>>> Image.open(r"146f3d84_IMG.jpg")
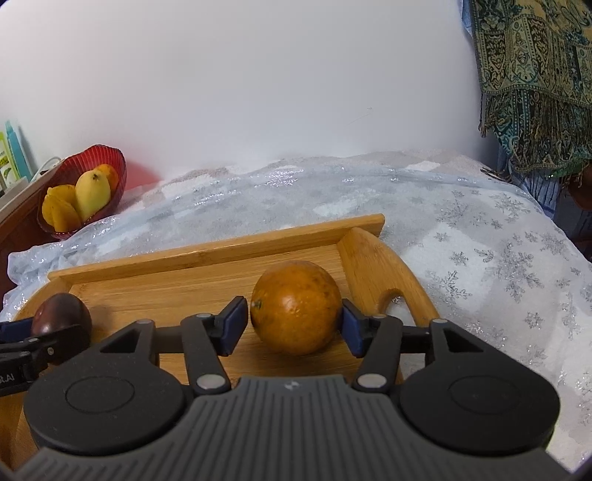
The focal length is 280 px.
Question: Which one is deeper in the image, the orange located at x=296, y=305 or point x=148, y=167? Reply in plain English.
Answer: Point x=148, y=167, I'd say.

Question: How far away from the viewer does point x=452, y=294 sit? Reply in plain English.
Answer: Roughly 18cm.

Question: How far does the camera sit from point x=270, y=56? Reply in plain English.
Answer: About 41cm from the camera.

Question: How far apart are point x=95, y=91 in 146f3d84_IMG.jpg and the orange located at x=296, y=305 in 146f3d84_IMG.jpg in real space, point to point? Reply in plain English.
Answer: ~63cm

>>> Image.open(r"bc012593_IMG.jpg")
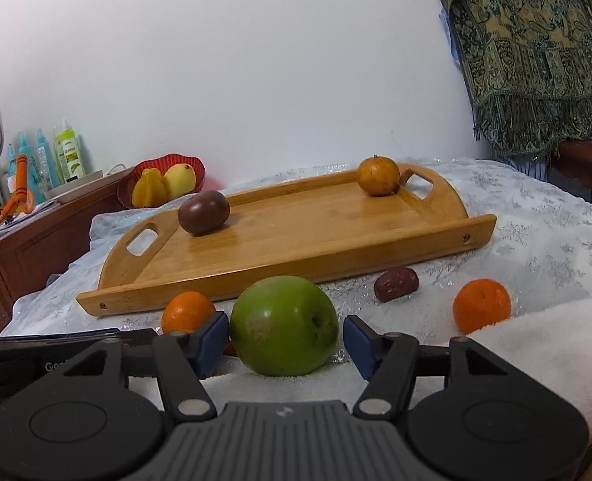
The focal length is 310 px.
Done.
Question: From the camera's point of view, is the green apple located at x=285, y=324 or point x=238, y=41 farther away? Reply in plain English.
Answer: Point x=238, y=41 is the farther one.

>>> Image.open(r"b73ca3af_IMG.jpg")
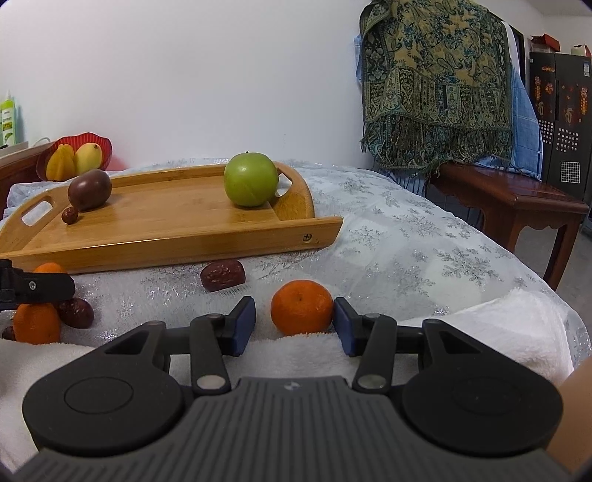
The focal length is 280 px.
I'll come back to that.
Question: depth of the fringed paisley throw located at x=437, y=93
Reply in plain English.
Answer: I'd say 63cm.

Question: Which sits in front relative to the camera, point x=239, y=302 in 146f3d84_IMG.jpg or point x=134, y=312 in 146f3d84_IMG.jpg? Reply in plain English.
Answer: I'd say point x=239, y=302 in 146f3d84_IMG.jpg.

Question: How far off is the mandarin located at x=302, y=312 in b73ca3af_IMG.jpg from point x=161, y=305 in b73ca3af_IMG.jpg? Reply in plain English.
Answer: Around 10cm, point to point.

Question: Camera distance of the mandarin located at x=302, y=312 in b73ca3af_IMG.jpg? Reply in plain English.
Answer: 13cm.

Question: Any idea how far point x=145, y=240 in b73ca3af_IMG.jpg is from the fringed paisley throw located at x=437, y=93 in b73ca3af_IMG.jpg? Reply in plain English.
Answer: About 80cm, straight-line.

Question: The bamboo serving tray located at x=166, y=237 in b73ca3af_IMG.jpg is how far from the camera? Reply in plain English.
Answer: The depth is 19cm.

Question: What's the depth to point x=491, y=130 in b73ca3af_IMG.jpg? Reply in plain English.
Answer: Approximately 67cm.

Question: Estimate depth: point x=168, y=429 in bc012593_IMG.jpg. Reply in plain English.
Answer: 5cm, roughly.

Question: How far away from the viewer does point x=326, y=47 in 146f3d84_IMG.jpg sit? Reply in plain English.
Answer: Roughly 40cm.

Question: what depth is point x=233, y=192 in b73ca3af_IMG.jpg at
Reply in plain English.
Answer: Roughly 28cm.

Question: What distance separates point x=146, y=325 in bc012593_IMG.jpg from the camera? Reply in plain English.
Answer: 23cm from the camera.

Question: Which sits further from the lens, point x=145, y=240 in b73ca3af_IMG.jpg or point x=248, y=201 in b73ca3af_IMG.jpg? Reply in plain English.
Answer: Probably point x=248, y=201 in b73ca3af_IMG.jpg.

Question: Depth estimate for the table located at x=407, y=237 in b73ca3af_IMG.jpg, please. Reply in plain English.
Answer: Somewhere near 27cm.

